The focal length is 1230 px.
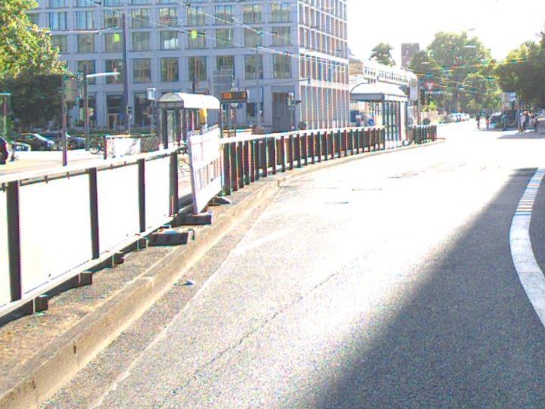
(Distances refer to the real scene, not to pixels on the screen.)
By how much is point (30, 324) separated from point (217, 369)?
139 cm

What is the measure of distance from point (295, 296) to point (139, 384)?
11.7 feet

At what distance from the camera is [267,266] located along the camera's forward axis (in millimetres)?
12885

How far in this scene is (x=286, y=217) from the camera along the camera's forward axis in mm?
19074

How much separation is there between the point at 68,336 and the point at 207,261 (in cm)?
544

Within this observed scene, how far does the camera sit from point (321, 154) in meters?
41.4

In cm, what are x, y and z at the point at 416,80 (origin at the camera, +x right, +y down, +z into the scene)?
(819, -673, 6962)

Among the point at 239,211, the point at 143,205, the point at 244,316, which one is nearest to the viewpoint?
the point at 244,316

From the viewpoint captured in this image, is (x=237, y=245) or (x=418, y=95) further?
(x=418, y=95)

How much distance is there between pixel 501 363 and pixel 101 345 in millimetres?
2619

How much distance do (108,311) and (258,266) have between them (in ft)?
14.2

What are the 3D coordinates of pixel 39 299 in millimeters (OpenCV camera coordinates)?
(-1632, 634, 9008)

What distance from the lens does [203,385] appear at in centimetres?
728

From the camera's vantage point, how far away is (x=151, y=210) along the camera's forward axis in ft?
45.9

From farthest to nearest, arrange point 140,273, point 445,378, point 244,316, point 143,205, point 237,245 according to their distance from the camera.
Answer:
point 237,245 → point 143,205 → point 140,273 → point 244,316 → point 445,378

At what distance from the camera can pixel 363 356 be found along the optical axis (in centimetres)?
803

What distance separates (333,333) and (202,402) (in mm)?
2150

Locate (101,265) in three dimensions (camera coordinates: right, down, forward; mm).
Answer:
(-1552, 525, 11620)

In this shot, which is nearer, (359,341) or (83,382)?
(83,382)

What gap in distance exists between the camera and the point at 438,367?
25.1ft

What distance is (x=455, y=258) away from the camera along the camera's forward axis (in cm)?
1313

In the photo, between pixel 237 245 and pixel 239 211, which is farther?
pixel 239 211

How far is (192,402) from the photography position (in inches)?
274
